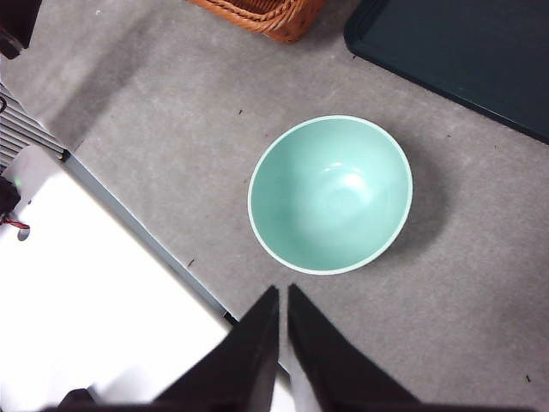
depth at the pale green bowl (cm): 33
distance the dark flat tray at (x=463, y=56) to the pale green bowl at (x=330, y=193) (cm): 16
the pale green bowl physical width (cm): 12
the dark flat tray observed depth (cm): 32
